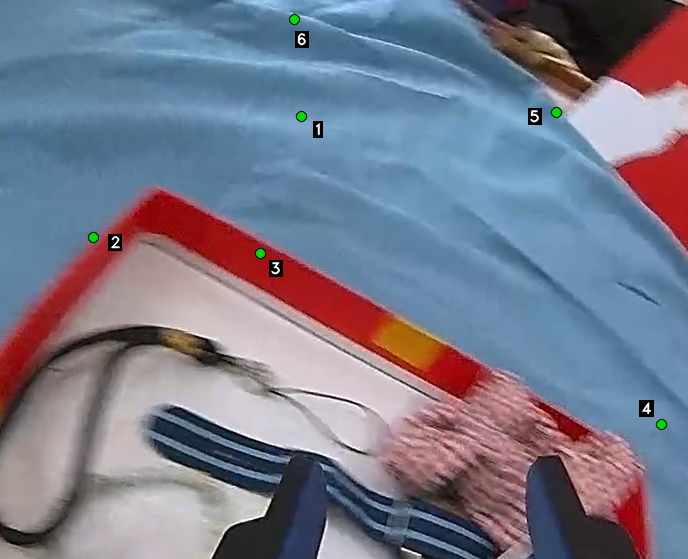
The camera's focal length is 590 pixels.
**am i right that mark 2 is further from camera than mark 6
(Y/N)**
N.

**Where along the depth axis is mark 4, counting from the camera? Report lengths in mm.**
326

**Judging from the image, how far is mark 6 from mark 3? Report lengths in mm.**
256

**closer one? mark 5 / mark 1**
mark 1

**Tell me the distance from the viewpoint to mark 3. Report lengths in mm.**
235

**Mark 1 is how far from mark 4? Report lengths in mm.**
301

